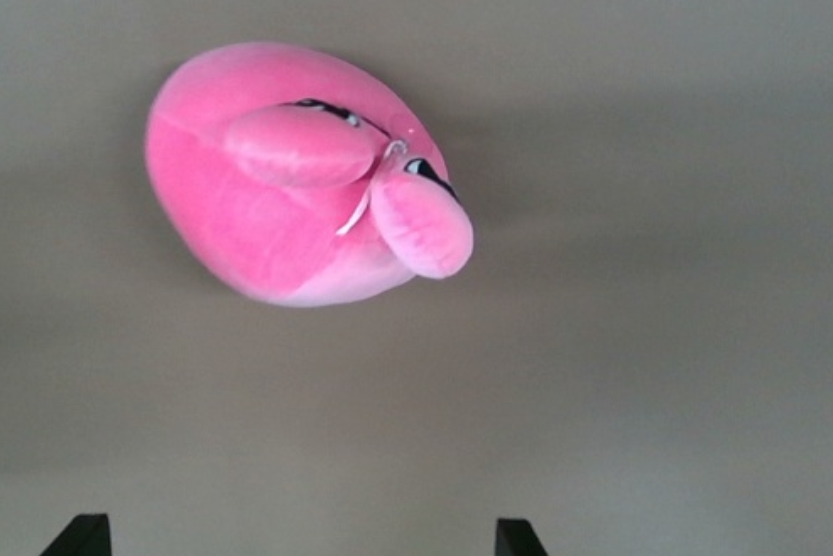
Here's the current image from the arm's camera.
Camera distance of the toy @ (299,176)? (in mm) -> 268 millimeters
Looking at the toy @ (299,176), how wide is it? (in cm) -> 15.5 centimeters
